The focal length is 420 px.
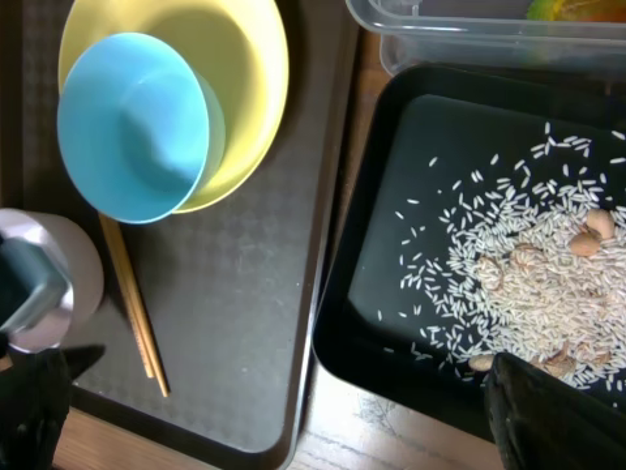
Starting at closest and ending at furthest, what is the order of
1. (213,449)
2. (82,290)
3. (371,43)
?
(371,43)
(82,290)
(213,449)

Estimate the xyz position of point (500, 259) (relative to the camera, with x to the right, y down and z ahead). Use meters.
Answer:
(0.110, 0.014, 0.262)

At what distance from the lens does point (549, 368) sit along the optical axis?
0.862 ft

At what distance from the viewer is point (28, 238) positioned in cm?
29.6

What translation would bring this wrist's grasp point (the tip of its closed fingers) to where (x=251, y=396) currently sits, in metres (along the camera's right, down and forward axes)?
(-0.040, 0.093, 0.236)

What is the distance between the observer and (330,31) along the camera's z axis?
0.871 feet

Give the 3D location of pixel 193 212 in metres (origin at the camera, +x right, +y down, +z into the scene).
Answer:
(-0.091, -0.017, 0.315)

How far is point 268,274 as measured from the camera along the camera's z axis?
30.8cm

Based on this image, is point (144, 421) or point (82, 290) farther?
point (144, 421)

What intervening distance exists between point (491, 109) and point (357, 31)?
0.091 meters

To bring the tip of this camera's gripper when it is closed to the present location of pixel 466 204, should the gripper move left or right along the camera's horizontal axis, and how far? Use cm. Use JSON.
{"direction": "right", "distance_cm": 10.0}

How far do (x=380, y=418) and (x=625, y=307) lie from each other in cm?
16.4

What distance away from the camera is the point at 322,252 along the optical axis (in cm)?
28.9

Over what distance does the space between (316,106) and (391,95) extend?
0.056 meters

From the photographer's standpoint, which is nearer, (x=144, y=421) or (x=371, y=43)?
(x=371, y=43)

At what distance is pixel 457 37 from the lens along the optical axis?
0.166 meters

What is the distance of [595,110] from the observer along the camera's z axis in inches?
9.16

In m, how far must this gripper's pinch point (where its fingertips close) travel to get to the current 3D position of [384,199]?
0.198

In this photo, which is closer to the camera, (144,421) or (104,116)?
(104,116)

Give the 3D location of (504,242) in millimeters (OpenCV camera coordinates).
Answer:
(112, 4, 261)

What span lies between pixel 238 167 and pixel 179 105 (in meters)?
0.064

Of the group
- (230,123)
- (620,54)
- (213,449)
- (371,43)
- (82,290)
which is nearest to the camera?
(620,54)

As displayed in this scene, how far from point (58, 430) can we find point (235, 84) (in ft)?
0.802

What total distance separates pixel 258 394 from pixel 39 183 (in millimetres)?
263

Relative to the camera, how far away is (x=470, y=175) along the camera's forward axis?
26.0 cm

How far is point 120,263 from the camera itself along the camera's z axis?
339 millimetres

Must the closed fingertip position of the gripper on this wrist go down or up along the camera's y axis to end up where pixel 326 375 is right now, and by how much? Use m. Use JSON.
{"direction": "down", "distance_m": 0.068}
